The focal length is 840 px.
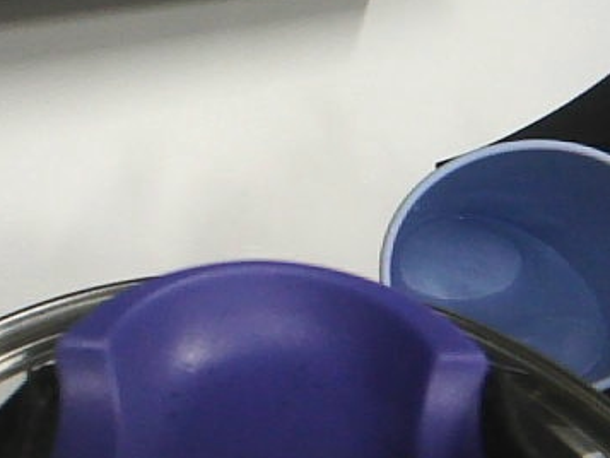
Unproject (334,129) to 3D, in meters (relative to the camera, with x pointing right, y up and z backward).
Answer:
(0.018, 0.064, -0.533)

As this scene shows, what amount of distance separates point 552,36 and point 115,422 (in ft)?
1.986

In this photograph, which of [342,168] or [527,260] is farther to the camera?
[342,168]

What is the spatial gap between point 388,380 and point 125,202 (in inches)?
13.83

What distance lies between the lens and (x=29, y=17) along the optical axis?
381mm

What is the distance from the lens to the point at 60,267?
444 millimetres

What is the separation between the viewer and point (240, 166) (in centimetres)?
49.6

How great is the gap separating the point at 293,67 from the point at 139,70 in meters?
0.103

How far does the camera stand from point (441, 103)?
59.3cm

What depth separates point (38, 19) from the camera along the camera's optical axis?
38.4 cm

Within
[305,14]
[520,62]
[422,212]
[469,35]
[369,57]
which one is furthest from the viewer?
[520,62]

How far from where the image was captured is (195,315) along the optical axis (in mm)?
127

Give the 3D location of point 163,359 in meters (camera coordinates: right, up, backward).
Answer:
(-0.021, -0.019, -0.122)

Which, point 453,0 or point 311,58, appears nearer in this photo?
point 311,58

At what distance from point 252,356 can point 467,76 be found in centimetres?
50.6

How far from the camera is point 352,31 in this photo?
51.2 centimetres

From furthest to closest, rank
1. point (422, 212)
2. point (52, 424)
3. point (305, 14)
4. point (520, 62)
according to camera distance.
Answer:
point (520, 62), point (305, 14), point (422, 212), point (52, 424)

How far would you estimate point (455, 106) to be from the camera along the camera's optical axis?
604 mm

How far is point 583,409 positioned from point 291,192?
34.6 centimetres

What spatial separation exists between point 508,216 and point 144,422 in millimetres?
200

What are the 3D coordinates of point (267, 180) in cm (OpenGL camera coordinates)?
(-2.3, 3.0, -51.3)

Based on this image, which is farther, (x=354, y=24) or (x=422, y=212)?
(x=354, y=24)

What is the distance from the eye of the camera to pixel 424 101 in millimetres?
580
